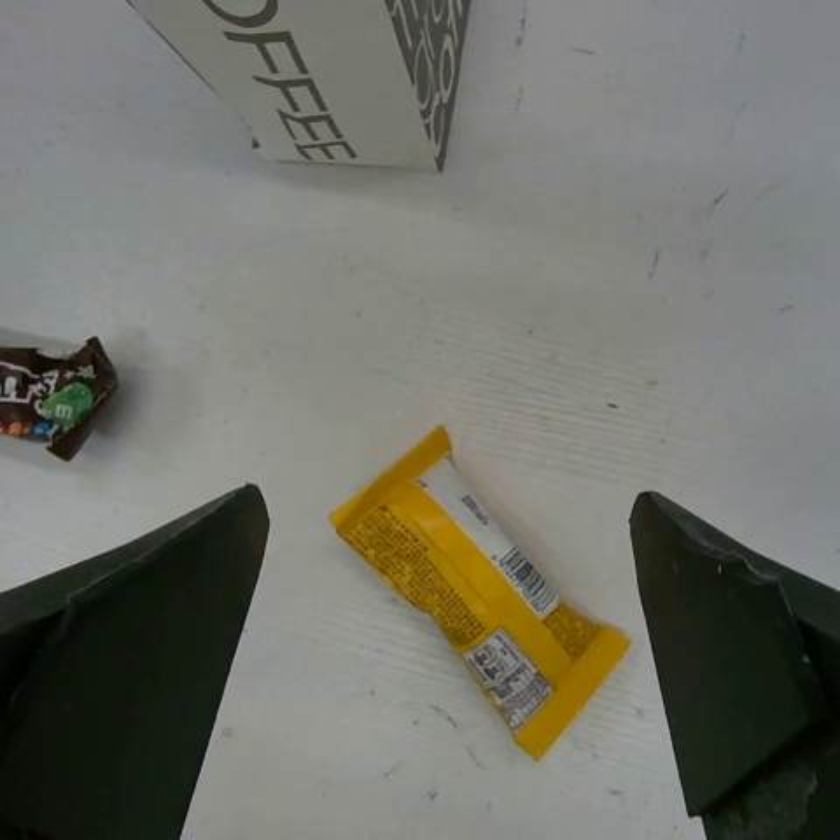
The left-right offset of the purple-and-dark snack with respect to the end effector is 8 inches left.
The approach depth from the fingertips to the purple-and-dark snack is about 5 inches.
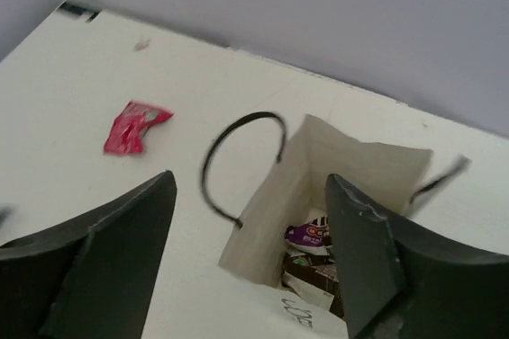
The left-right offset of the bag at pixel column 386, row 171 with respect to the end effector is 4 inches right.
The approach depth from the fingertips to the bag is about 3 inches.
